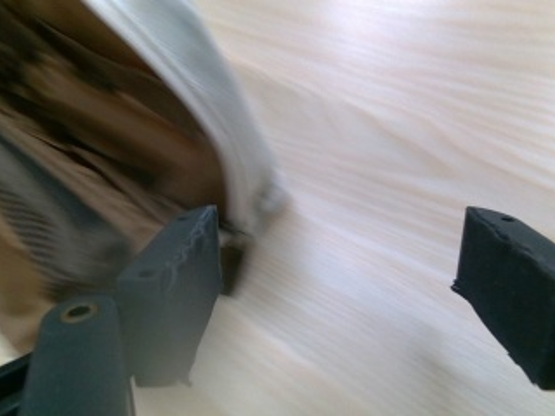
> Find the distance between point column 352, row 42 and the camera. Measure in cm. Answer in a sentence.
The range from the camera to point column 352, row 42 is 23.0 cm.
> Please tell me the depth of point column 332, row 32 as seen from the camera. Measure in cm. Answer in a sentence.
Point column 332, row 32 appears at a camera distance of 24.0 cm.
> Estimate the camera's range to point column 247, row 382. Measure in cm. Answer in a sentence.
Point column 247, row 382 has a depth from the camera of 13.9 cm.
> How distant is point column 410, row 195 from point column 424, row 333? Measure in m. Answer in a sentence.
As the crow flies, point column 424, row 333 to point column 410, row 195 is 0.061 m.
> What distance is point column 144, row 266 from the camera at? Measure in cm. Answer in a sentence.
The distance between the lens and point column 144, row 266 is 7.3 cm.
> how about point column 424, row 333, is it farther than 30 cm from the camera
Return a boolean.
False
